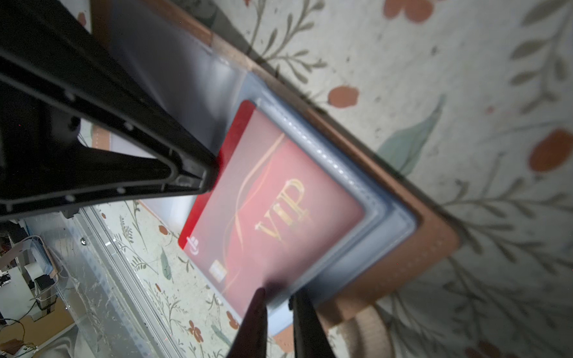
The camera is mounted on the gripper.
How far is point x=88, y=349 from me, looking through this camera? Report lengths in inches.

24.0in.

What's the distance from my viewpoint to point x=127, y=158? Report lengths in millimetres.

91mm.

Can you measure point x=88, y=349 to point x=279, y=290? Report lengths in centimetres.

87.0cm.

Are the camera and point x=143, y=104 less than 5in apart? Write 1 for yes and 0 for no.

1

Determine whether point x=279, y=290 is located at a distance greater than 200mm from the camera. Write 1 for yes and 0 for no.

0

